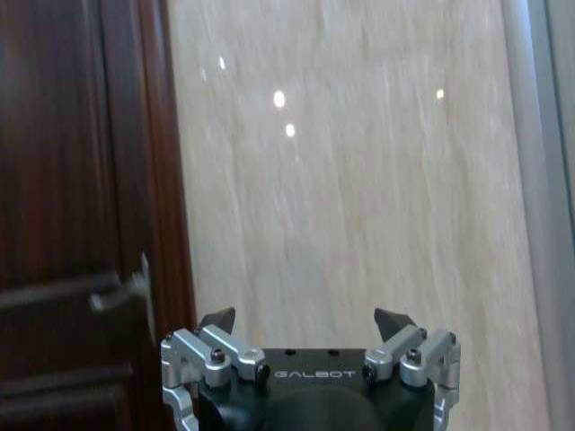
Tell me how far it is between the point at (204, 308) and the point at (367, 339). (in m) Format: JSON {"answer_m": 0.279}
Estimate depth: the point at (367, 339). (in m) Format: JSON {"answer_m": 0.481}
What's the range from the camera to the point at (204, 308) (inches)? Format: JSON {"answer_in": 19.8}
